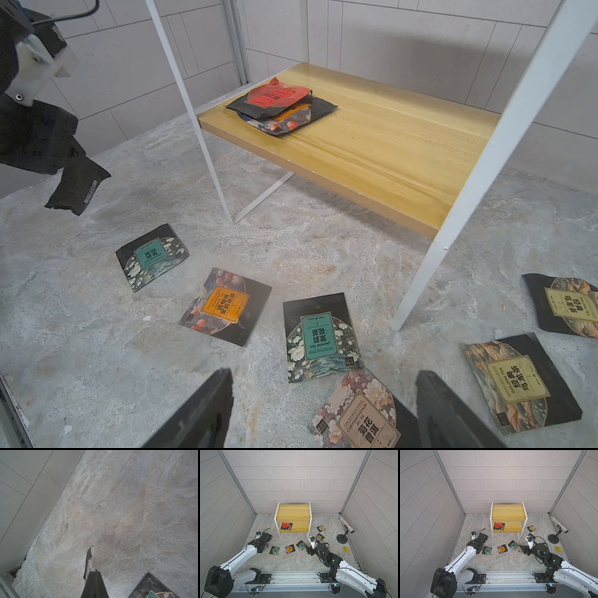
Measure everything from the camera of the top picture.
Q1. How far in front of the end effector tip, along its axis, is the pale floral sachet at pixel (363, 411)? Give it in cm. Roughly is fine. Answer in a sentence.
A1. Along the gripper's pointing direction, the pale floral sachet at pixel (363, 411) lies ahead of the fingertips by 9 centimeters.

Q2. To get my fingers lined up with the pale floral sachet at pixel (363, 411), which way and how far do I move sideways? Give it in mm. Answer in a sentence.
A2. The sideways correction needed to align the end effector with the pale floral sachet at pixel (363, 411) is 39 millimeters right.

